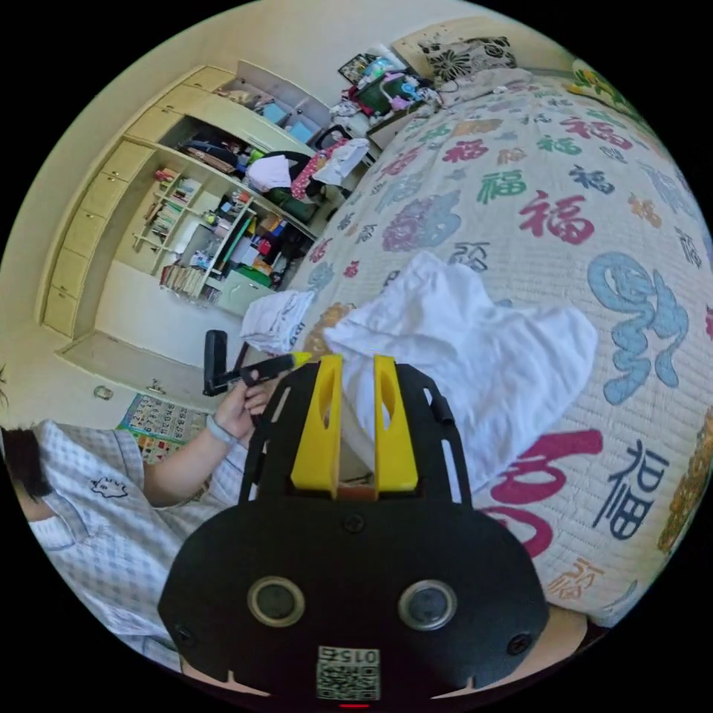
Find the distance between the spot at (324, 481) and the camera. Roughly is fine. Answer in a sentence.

The distance from the camera to the spot at (324, 481) is 2 inches.

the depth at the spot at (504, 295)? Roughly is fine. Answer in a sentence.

The camera sees the spot at (504, 295) at a depth of 8 inches.

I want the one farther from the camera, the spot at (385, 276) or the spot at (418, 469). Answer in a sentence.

Of the pair the spot at (385, 276) and the spot at (418, 469), the one farther out is the spot at (385, 276).

